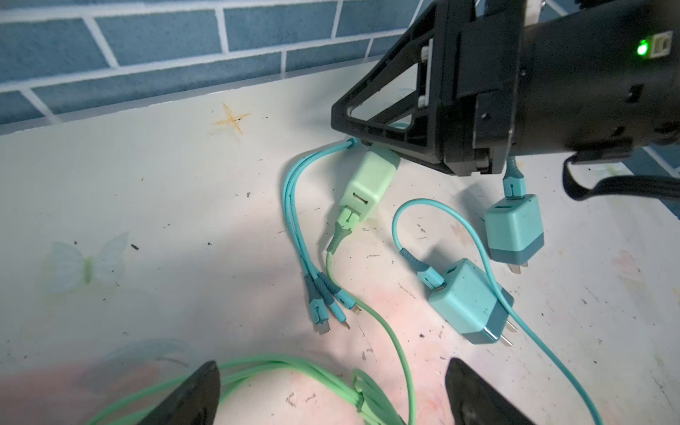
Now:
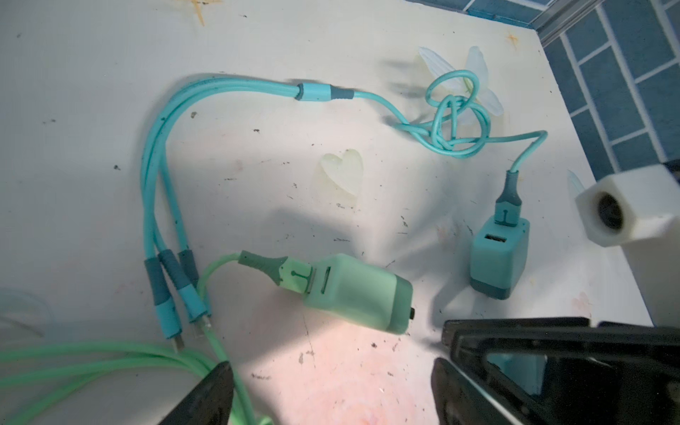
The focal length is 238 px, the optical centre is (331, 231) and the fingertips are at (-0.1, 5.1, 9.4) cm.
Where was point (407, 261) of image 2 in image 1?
[431, 259]
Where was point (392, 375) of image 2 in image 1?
[444, 359]
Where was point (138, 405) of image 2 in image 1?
[248, 397]
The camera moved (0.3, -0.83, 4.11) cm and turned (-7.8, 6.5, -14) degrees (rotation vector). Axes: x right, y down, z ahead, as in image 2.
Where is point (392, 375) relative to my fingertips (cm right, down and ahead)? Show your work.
In image 1: (444, 359)
Lens distortion: small
Without the rotation = (444, 359) rotated by (7.8, -6.5, 14) degrees = (380, 334)
Parallax in y = 334 − 375 = -41 px
Pixels from centre = 334 − 231 = 103 px
Depth = (focal length × move down − pixels from centre × move ahead) ÷ parallax = (238 × (-0.83) − 103 × 4.11) ÷ (-41) = (-197.54 − 423.33) ÷ (-41) = -620.87 ÷ (-41) = 15.1 cm
Right of the camera ≈ 3.9 cm
Down from the camera ≈ 8.5 cm
Offset = (right, down, depth) − fingertips = (3.9, 8.5, 15.1) − (-0.1, 5.1, 9.4) = (4.0, 3.4, 5.7) cm
Would closing now pinch that exact spot? no
